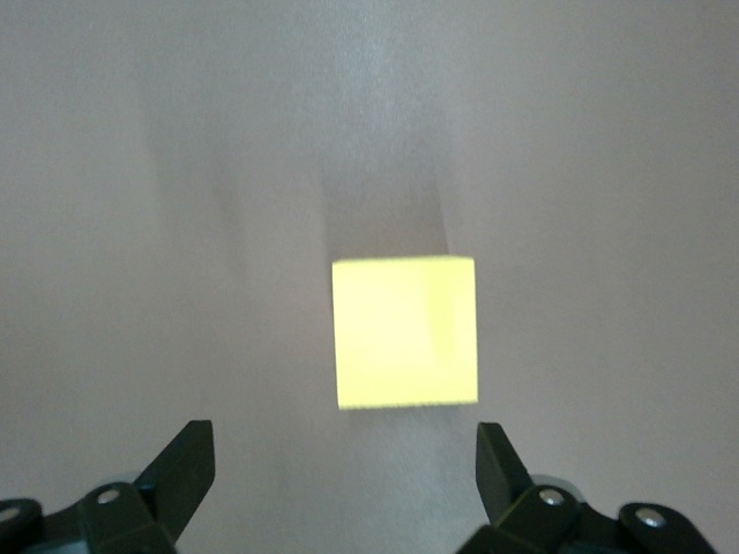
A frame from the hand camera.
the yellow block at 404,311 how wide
6.1 centimetres
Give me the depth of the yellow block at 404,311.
19.5 centimetres
